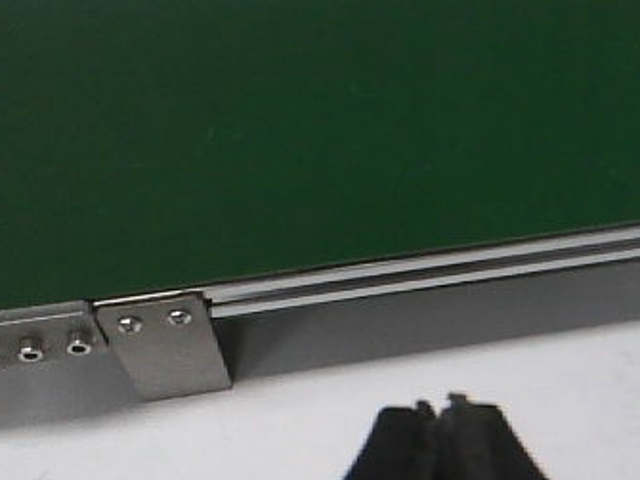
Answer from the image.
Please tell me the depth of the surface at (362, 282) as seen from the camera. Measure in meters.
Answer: About 0.316 meters from the camera.
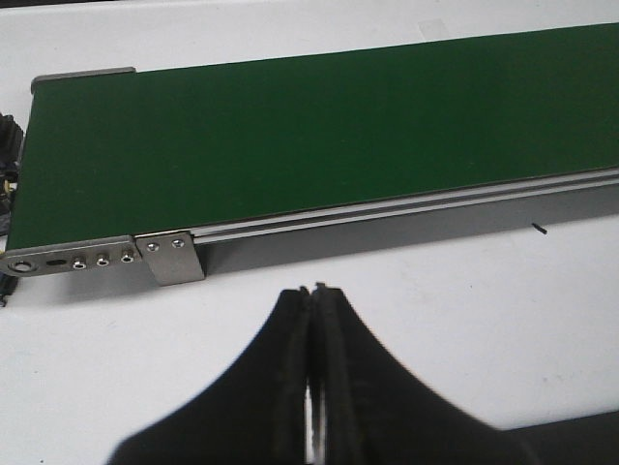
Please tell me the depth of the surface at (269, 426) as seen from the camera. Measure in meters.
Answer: About 0.063 meters from the camera.
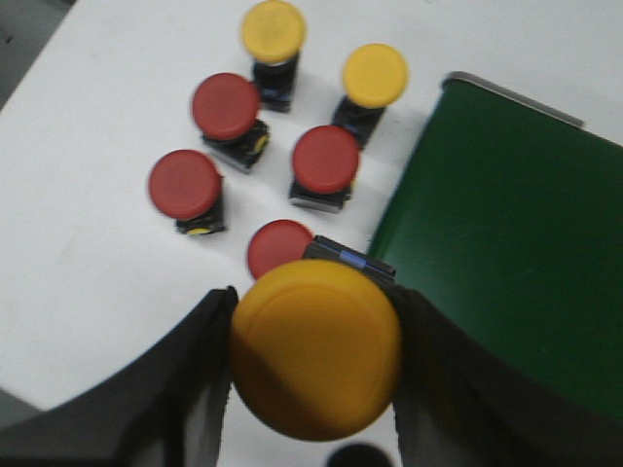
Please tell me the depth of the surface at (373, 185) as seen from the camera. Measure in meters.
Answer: About 0.334 meters from the camera.
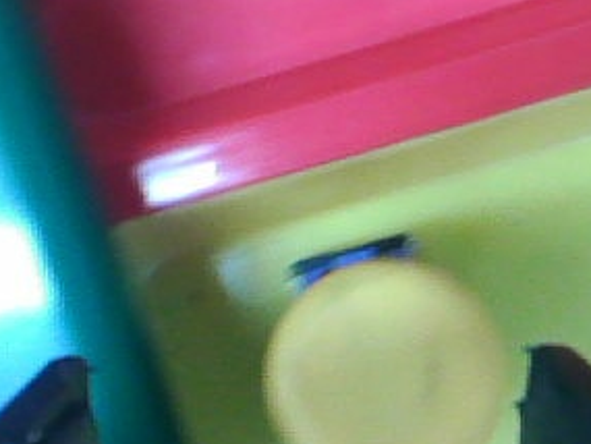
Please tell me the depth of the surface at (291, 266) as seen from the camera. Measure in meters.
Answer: About 0.240 meters from the camera.
